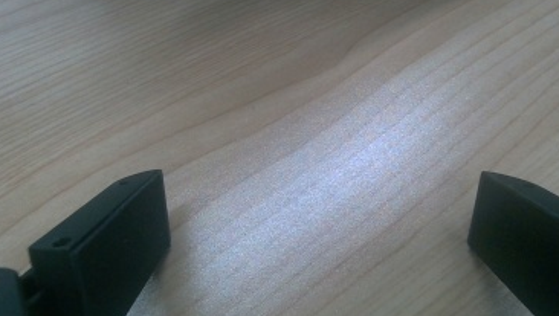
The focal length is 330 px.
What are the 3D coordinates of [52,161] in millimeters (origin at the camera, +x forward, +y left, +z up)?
(143, 96, -1)

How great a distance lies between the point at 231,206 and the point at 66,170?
0.072m

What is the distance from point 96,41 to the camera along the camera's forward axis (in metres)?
0.177

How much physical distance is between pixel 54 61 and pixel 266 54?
10.7 cm

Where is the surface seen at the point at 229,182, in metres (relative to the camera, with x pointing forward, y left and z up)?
(0.135, 0.020, -0.010)

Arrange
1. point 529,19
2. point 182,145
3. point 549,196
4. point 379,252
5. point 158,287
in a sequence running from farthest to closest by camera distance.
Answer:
point 529,19
point 182,145
point 379,252
point 158,287
point 549,196

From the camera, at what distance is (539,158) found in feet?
0.452

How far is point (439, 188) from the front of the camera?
13.1 centimetres

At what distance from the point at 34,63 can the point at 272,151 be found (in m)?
0.131

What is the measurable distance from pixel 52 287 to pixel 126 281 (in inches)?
0.64

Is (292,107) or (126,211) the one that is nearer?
(126,211)

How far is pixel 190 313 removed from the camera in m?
0.111

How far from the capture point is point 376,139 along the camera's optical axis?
14.4 centimetres

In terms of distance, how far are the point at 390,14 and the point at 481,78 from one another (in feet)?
0.201

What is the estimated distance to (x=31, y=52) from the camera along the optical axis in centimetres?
17.3

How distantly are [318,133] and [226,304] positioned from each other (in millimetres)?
78

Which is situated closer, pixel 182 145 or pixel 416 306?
pixel 416 306

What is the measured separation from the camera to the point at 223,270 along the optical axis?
118 mm

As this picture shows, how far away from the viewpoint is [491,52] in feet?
0.554

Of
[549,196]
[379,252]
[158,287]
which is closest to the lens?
[549,196]

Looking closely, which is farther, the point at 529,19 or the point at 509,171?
the point at 529,19

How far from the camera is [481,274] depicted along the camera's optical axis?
96 mm

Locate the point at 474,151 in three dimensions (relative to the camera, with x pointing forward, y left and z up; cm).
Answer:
(13.9, -8.4, 0.3)
